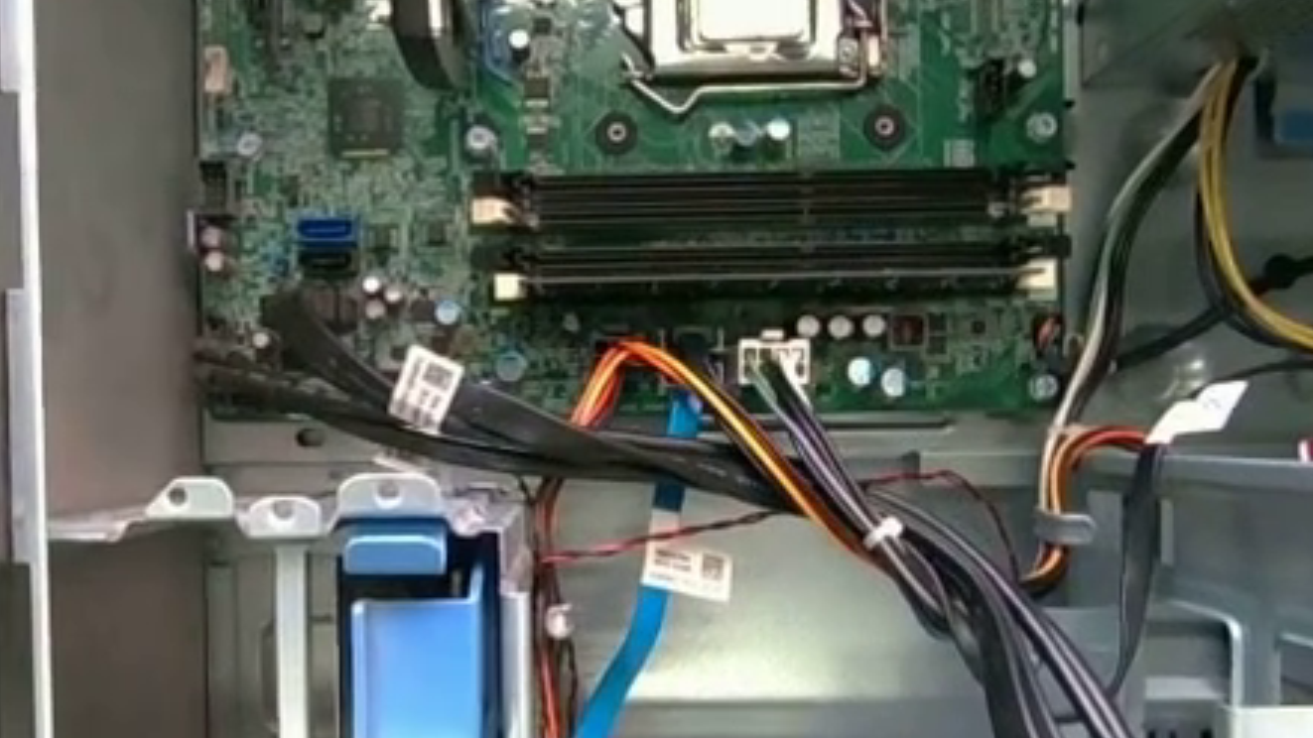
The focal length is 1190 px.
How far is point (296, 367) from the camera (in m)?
0.33
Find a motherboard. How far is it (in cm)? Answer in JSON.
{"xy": [599, 40], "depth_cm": 33.2}
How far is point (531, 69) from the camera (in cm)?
33.3
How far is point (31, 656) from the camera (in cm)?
19.2
